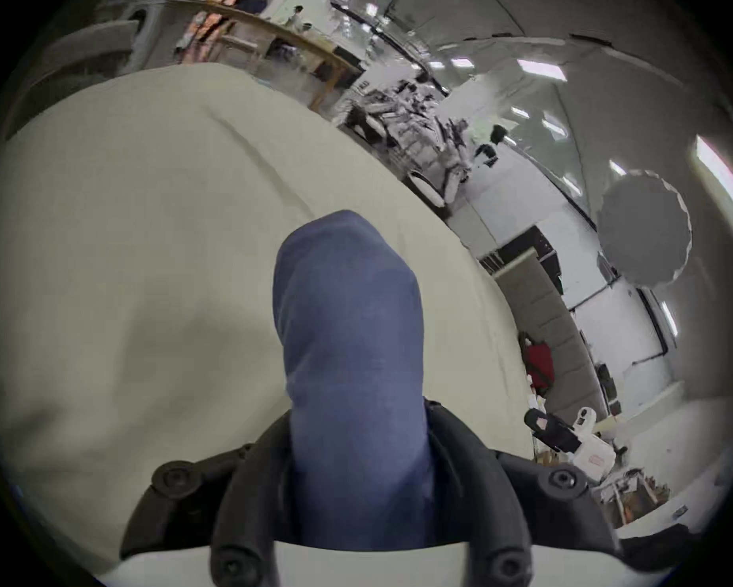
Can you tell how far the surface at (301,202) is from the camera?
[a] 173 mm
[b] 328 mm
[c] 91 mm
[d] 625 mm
b
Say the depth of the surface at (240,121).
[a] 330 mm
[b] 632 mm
a
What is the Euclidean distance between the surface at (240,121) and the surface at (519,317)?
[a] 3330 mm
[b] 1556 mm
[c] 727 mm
b
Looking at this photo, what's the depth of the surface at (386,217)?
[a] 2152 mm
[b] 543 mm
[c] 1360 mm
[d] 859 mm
b
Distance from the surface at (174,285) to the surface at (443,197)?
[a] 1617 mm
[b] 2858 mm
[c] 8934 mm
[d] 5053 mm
b
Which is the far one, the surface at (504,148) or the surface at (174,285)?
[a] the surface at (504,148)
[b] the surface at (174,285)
a
